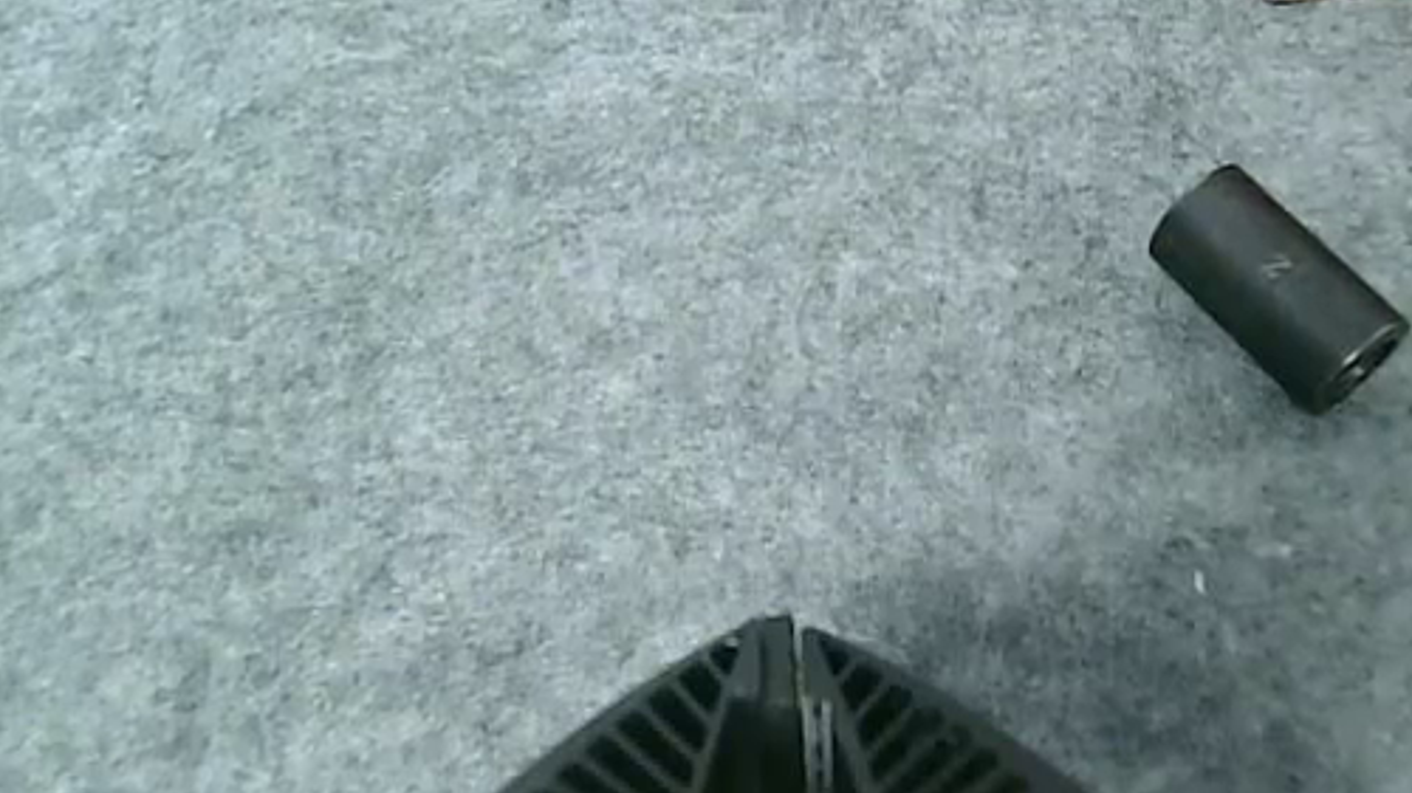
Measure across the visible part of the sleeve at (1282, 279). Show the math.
Actual size ≈ 1.8 cm
Endpoints: (1227, 335), (1321, 241)
Size in pixels = √((1321 − 1227)² + (335 − 241)²) = 133 px
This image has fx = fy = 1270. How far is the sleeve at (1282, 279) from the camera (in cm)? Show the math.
Depth = focal length × actual size ÷ size in pixels = 1270 × 1.8 ÷ 133 = 17.2 cm
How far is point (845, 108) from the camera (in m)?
0.211
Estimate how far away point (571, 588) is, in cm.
17.9
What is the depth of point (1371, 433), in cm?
18.1
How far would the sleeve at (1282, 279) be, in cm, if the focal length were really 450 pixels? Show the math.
Depth = focal length × actual size ÷ size in pixels = 450 × 1.8 ÷ 133 = 6.1 cm
